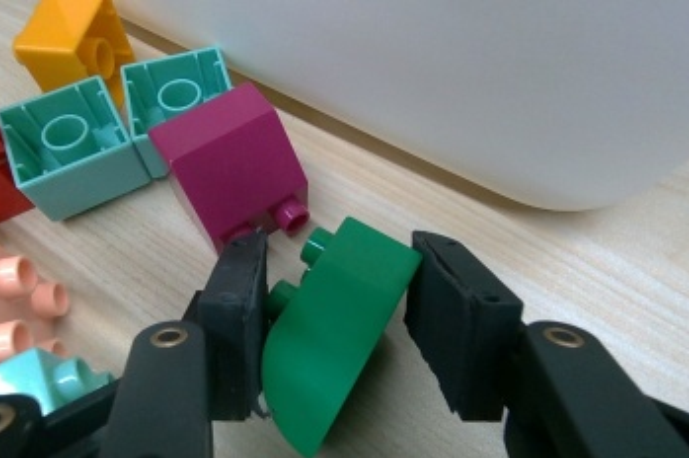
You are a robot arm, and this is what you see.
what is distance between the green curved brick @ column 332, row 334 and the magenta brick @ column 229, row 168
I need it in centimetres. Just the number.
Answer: 5.5
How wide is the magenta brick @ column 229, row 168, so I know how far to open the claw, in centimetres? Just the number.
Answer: 3.1
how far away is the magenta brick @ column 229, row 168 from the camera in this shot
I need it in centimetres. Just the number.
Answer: 11.1
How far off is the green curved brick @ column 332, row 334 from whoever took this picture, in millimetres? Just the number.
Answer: 76
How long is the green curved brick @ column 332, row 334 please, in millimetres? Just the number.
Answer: 40
